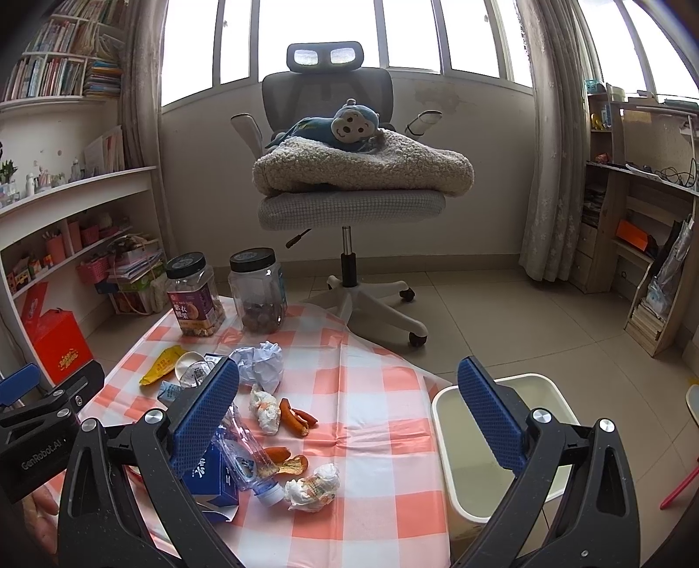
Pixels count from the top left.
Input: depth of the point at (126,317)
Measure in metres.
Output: About 1.111m.
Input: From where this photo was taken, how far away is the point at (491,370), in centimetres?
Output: About 72.8cm.
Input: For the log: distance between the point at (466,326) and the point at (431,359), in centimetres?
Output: About 24.5cm.
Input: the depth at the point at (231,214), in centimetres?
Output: About 130.0cm.
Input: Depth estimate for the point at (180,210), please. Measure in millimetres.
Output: About 1264mm.
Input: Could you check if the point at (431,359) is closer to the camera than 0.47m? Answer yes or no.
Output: No.
